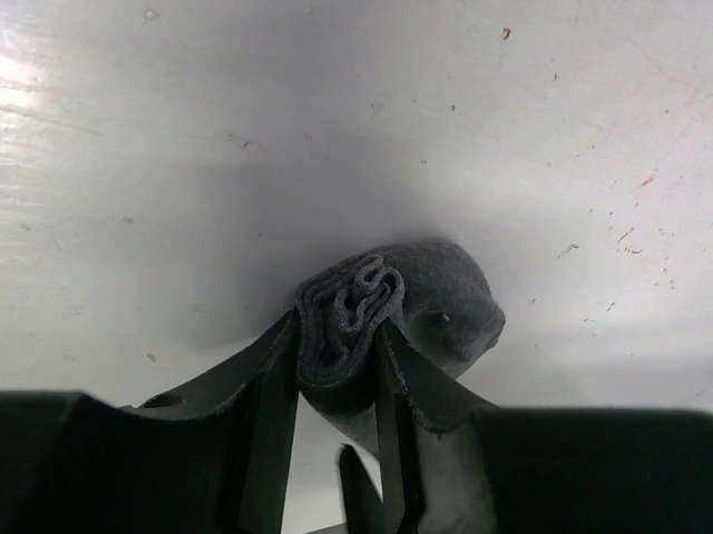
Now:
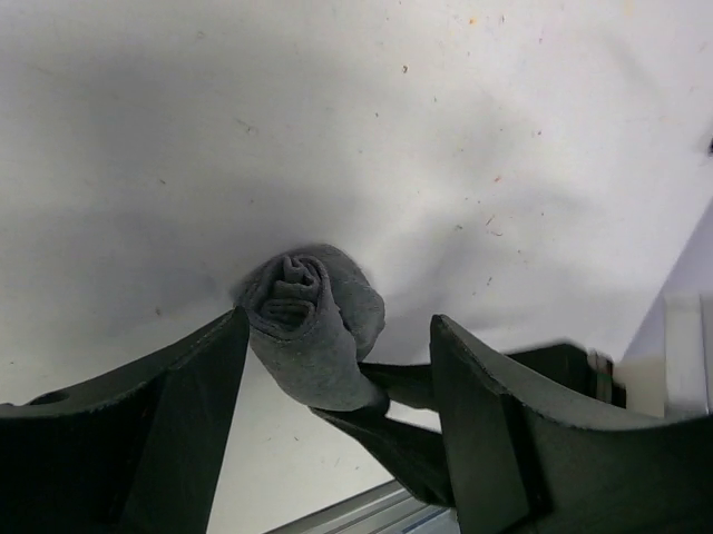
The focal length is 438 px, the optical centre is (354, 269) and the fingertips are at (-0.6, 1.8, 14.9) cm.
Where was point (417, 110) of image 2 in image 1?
[525, 94]
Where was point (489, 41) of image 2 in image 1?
out of view
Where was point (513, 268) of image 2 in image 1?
[648, 296]
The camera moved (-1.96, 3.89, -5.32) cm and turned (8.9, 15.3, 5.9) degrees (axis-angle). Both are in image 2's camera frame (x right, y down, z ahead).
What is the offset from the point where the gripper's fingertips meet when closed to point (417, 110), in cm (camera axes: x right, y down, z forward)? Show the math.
Match in image 1: (525, 94)
Lens distortion: small
Without the rotation = (525, 94) rotated by (-8.9, -15.3, -5.9) degrees = (382, 168)
Disparity in y = 168 - 110 = 58 px
Pixels from centre = 168 - 269 = -101 px
Depth = (focal length * move down - pixels from centre * move ahead) / disparity = (438 * 3.89 - (-101) * (-5.32)) / 58 = (1703.82 - 537.32) / 58 = 1166.5 / 58 = 20.1 cm
Right of the camera = (x - centre x) * depth / focal length = (417 - 354) * 20.1 / 438 = 2.9 cm
Down from the camera = (y - centre y) * depth / focal length = (110 - 269) * 20.1 / 438 = -7.3 cm
Offset = (right, down, depth) - fingertips = (2.9, -7.3, 20.1) - (-0.6, 1.8, 14.9) = (3.5, -9.1, 5.2) cm
If I closed now, would that point be between the fingertips? no
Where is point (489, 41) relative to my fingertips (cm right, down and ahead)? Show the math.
Match in image 1: out of view, so can't triangulate
Estimated depth: about 21.0 cm
Right of the camera: about 6.5 cm
Down from the camera: about -11.1 cm
Offset = (right, down, depth) - fingertips = (6.5, -11.1, 21.0) - (-0.6, 1.8, 14.9) = (7.1, -12.9, 6.1) cm
If I closed now, would that point be between the fingertips? no
